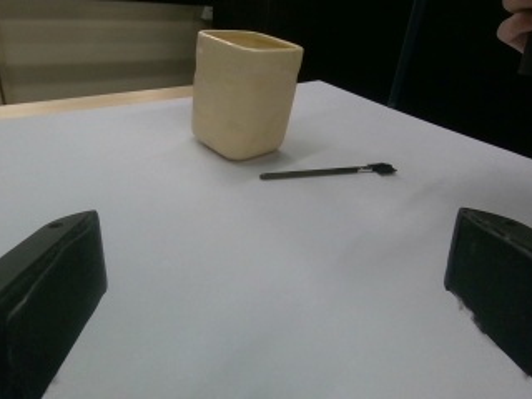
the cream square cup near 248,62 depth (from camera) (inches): 12.1
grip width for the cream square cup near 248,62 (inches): 3.9
